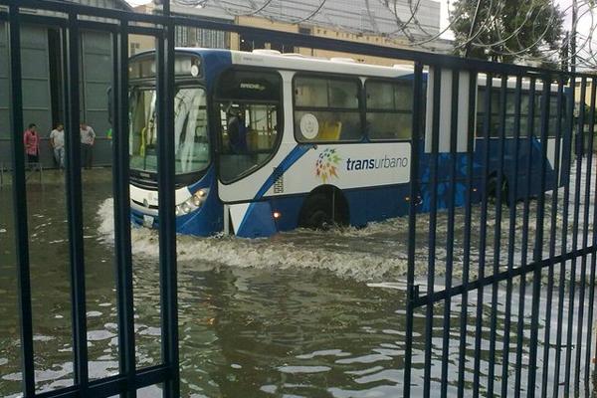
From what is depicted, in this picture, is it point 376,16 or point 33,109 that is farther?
point 376,16

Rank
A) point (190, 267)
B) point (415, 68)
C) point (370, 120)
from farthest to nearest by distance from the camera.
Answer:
1. point (370, 120)
2. point (190, 267)
3. point (415, 68)

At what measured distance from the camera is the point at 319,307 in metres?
6.50

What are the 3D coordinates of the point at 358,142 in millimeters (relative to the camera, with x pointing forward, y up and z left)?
(10578, 918, -984)

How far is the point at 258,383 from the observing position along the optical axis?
4.56m

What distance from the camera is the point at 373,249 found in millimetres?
9484

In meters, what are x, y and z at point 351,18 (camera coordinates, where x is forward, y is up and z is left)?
(12.74, 3.55, -1.05)

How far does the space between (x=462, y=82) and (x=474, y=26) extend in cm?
221

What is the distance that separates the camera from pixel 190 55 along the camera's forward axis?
873 cm

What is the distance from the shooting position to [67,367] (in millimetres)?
4793

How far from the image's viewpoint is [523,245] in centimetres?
314

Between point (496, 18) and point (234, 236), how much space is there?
4423 millimetres

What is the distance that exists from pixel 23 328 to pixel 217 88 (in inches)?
293

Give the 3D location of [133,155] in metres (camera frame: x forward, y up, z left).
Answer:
(8.99, 0.60, 2.29)

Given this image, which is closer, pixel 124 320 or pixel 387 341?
pixel 124 320

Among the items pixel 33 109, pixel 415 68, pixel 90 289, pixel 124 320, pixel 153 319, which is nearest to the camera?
pixel 124 320

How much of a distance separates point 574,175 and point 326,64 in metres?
6.77

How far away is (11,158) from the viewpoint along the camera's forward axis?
5.01 feet

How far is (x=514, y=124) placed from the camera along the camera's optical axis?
287 cm

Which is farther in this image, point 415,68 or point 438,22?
point 438,22

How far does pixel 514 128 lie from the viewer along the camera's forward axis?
9.38 feet

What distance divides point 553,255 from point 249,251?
5.77 m

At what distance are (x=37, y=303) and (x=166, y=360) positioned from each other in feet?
16.9
